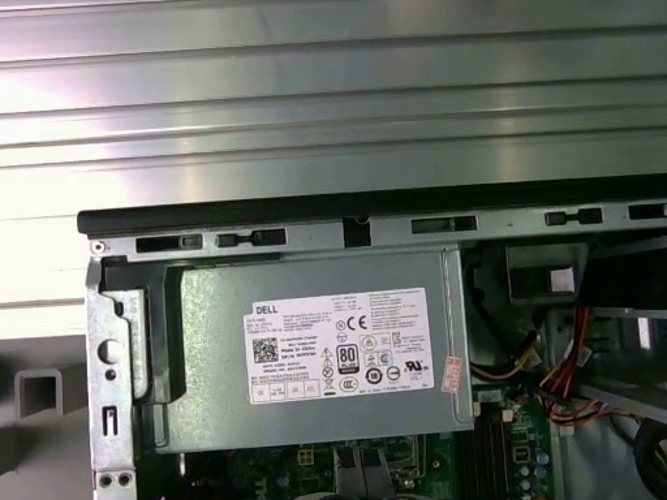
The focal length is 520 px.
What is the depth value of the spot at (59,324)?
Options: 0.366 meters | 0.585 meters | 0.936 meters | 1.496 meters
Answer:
0.366 meters
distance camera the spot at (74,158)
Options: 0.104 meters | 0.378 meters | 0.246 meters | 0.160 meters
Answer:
0.378 meters
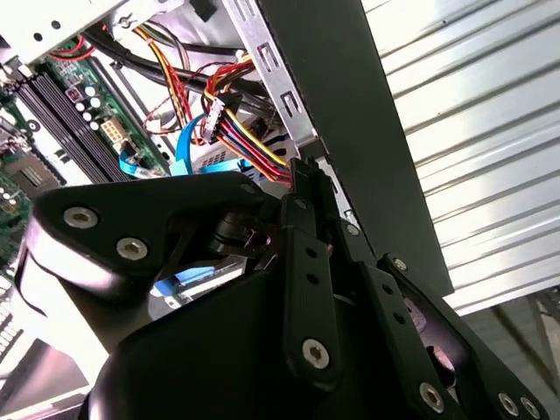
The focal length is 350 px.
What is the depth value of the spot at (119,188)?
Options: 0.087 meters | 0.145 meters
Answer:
0.087 meters
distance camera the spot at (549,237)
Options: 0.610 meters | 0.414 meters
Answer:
0.414 meters
